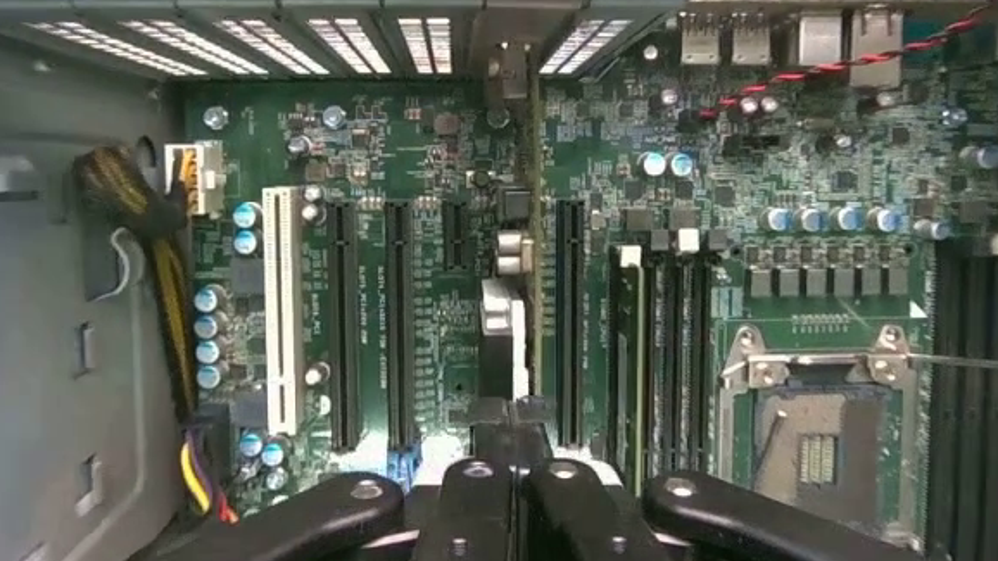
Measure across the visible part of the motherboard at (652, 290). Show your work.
Real span: about 27.5 cm
Endpoints: (199, 290), (940, 290)
Span in the image = 940 - 199 = 741 px
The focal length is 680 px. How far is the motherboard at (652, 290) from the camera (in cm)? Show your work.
Distance from the camera = focal length * real span / span in the image = 680 * 27.5 / 741 = 25.2 cm
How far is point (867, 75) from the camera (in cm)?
22.0
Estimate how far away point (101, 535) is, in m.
0.20
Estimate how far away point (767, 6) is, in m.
0.21
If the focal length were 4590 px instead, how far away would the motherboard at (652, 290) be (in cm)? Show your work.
Distance from the camera = focal length * real span / span in the image = 4590 * 27.5 / 741 = 170.3 cm
